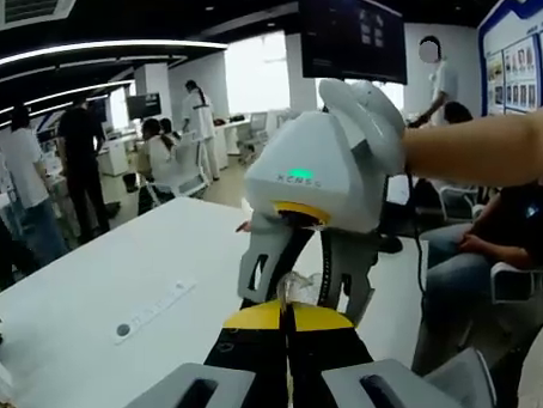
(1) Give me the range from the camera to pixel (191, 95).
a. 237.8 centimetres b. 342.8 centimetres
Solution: b. 342.8 centimetres
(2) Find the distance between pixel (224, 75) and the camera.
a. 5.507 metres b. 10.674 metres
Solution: a. 5.507 metres
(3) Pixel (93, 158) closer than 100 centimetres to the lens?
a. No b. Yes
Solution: a. No
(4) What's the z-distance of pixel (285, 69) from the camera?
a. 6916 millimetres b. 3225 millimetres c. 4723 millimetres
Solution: c. 4723 millimetres
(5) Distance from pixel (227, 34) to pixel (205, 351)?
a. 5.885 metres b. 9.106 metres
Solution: a. 5.885 metres
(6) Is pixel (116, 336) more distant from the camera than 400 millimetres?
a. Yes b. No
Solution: a. Yes
